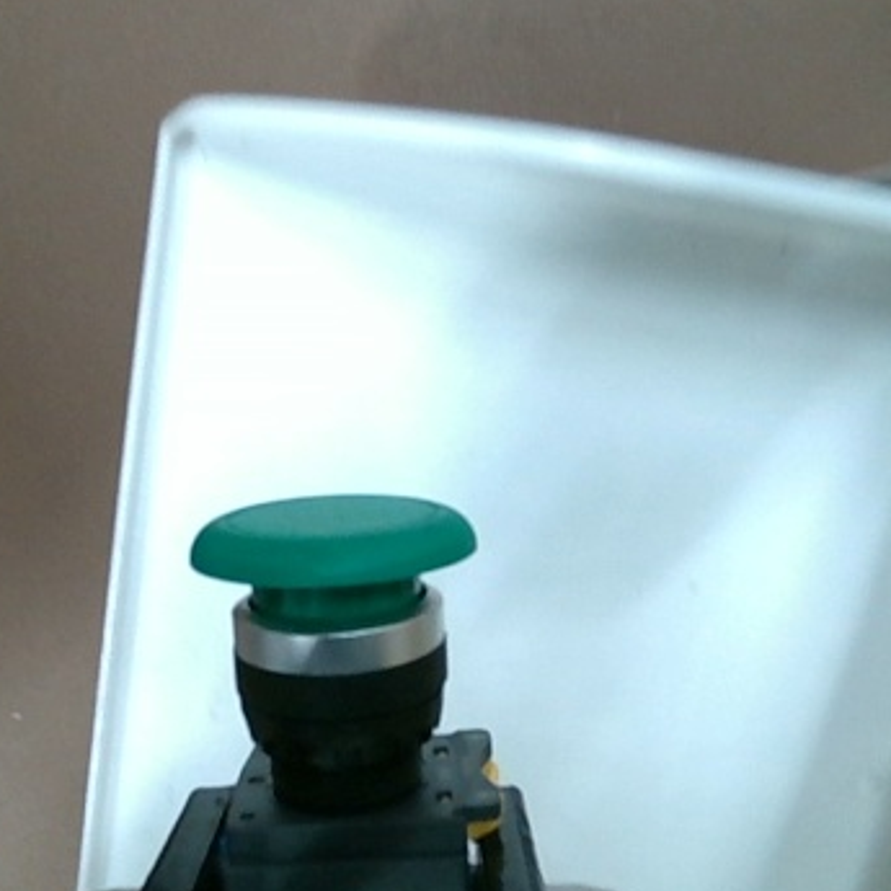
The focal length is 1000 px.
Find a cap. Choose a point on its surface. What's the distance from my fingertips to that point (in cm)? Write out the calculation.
Where the fingertips would meet: pixel (356, 840), depth ≈ 16.4 cm
Cap: pixel (337, 541), depth ≈ 13.0 cm
Forward = object depth − fingertip depth = 13.0 − 16.4 = -3.4 cm
Right of the fingertips ≈ 0.0 cm
Down from the fingertips ≈ -5.1 cm
Total distance = √(forward² + right² + down²) = √((-3.4)² + 0.0² + (-5.1)²) = 6.1 cm
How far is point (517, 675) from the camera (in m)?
0.244
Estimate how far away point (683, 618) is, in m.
0.240
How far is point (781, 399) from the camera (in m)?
0.230
